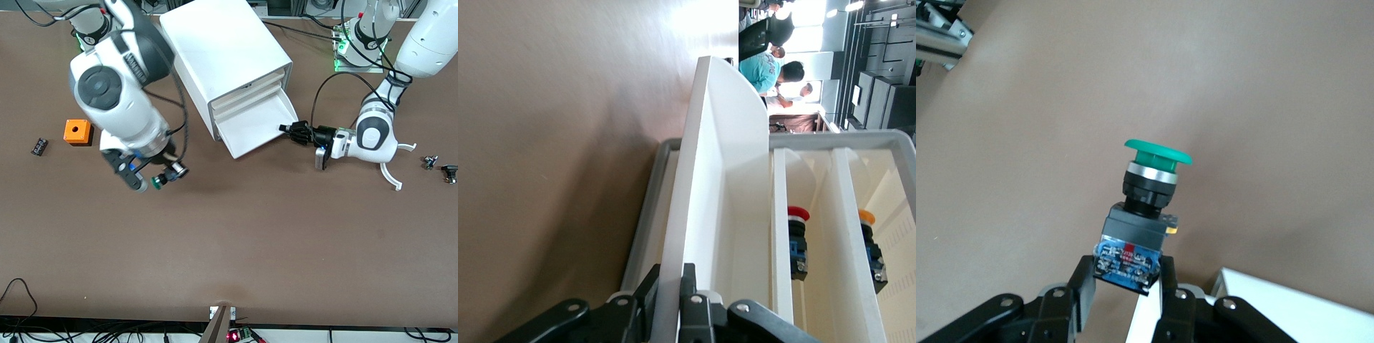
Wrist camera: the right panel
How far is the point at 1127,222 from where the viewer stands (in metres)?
0.148

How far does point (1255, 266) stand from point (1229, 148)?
21.4cm

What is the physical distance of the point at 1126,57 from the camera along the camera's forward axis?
42.2cm

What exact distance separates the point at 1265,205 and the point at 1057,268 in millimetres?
393

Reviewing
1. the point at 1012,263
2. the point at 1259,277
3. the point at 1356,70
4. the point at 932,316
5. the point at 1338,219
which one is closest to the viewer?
the point at 1356,70

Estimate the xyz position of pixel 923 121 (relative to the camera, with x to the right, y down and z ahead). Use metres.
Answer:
(-0.394, -0.090, 0.483)

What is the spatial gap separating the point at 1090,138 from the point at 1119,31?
17.1cm

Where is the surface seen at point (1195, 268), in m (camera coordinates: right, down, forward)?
(0.088, 0.171, 0.491)

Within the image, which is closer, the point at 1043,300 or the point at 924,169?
the point at 1043,300

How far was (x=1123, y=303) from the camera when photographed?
525 millimetres

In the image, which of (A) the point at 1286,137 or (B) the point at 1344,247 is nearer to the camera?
(A) the point at 1286,137

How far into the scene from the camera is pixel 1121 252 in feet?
0.481

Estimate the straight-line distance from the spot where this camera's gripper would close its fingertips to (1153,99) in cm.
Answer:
32.0

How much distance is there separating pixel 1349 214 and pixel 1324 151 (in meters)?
0.114

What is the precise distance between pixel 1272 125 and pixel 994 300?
1.379 feet

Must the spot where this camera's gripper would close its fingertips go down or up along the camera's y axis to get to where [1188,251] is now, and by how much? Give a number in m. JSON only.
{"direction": "down", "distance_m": 0.078}

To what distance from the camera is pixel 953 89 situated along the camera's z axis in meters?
0.463

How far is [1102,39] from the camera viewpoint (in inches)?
16.51

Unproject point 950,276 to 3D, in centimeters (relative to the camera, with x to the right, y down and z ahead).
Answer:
(-40.0, 21.1, 55.8)

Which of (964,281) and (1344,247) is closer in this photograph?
(1344,247)

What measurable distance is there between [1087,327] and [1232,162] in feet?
1.398

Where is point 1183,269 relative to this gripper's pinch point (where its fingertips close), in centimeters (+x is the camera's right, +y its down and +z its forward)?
(7.6, 11.5, 33.1)

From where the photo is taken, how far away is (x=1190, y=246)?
483 millimetres

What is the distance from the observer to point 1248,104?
1.373ft

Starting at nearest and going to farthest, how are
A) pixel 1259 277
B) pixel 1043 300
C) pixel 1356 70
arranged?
1. pixel 1043 300
2. pixel 1356 70
3. pixel 1259 277

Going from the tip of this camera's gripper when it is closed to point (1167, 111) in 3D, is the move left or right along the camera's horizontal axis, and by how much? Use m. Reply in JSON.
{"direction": "right", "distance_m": 0.043}

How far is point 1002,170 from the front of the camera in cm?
48.9
